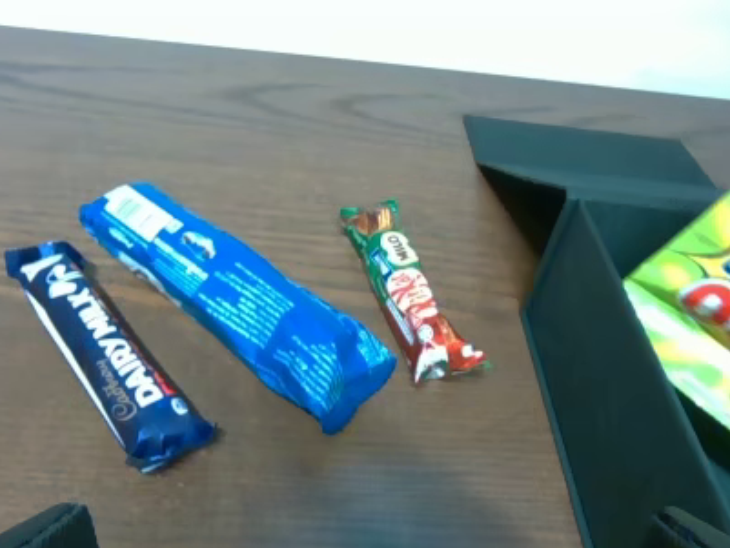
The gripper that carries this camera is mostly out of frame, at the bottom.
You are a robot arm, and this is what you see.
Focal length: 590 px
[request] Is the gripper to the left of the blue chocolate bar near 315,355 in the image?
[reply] No
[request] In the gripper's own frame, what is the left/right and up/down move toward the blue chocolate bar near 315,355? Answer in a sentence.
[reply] The in-plane displacement from the gripper axis to the blue chocolate bar near 315,355 amounts to 2 cm left and 5 cm down.
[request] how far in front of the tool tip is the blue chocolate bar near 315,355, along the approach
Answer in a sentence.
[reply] The forward distance from the fingertips along the tool axis to the blue chocolate bar near 315,355 is 15 cm.
